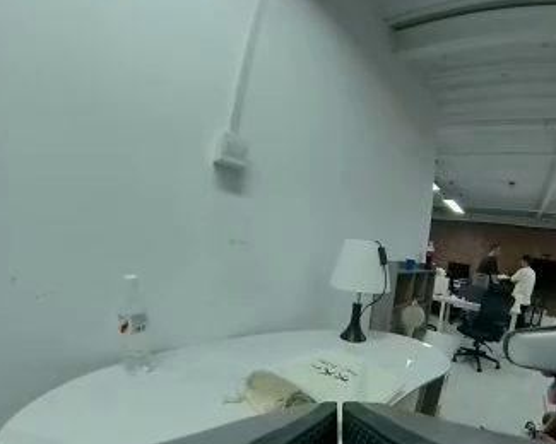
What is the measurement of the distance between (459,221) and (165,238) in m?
5.028

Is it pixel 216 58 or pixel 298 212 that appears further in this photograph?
pixel 298 212

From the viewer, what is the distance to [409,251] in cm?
169.2

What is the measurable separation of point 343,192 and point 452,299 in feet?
9.757

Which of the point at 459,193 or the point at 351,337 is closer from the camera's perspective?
the point at 351,337

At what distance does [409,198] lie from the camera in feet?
5.517

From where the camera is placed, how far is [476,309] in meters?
2.667

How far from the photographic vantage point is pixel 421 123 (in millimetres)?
1819

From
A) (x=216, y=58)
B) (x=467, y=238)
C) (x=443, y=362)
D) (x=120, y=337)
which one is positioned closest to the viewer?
(x=120, y=337)

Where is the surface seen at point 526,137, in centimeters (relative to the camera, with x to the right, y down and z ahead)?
(261.8, -111.5, 205.7)

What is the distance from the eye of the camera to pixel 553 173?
2284 millimetres

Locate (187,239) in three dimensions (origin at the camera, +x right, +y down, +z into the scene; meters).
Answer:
(-0.250, 0.044, 0.720)

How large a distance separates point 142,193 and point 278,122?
509mm

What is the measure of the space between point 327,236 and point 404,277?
665 mm

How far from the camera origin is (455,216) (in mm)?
4174

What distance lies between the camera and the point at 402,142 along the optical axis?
5.215 feet

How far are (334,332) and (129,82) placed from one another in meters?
1.004

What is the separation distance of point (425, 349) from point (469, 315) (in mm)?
3121

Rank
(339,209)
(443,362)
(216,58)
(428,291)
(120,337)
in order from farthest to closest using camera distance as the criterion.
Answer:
(428,291) → (339,209) → (216,58) → (443,362) → (120,337)

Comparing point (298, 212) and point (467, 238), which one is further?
point (467, 238)

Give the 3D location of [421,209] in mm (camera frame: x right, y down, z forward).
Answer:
(1112, -139, 1841)

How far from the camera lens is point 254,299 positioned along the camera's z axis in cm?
85.3

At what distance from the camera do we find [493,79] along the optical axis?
1.583 m
